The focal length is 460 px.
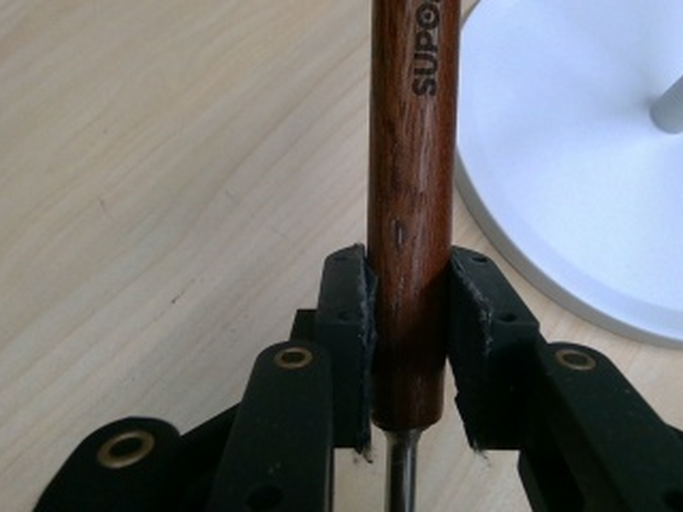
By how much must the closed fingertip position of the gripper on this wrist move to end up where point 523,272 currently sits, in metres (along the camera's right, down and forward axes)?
(0.061, -0.001, 0.076)

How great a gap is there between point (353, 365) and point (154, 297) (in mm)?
136

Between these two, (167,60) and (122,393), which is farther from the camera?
(167,60)

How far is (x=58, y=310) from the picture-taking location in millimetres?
187

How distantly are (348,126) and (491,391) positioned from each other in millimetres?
166

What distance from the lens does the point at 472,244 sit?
19.5 cm

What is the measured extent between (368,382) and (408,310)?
18 millimetres

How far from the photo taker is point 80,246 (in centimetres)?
19.4

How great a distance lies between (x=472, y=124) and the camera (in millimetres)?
203

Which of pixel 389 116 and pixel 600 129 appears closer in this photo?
pixel 389 116

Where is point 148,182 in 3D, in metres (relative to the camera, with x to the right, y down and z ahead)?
(-0.082, -0.032, 0.203)

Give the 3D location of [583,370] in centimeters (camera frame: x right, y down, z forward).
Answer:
(3.6, 1.7, 6.6)

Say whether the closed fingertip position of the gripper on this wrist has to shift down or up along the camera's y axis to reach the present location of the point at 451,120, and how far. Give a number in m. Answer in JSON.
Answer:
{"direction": "up", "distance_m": 0.034}

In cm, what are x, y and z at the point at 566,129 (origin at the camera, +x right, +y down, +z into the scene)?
(10.2, -5.7, 20.4)

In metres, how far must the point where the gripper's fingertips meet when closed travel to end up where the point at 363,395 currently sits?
0.039

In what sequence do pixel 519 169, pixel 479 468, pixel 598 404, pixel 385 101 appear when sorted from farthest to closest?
pixel 519 169, pixel 479 468, pixel 385 101, pixel 598 404

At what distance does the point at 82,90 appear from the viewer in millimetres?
225

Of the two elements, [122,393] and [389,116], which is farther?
[122,393]

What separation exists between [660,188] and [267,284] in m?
0.174

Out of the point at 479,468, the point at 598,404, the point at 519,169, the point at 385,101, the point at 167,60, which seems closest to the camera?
the point at 598,404

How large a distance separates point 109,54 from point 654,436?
0.262 metres

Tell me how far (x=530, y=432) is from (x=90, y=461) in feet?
0.206

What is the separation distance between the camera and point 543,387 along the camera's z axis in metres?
0.067

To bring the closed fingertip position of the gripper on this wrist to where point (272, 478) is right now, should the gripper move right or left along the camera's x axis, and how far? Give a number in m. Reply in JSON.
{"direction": "left", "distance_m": 0.023}

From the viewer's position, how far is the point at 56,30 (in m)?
0.236

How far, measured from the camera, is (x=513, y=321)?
0.247 feet

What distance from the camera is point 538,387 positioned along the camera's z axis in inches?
2.70
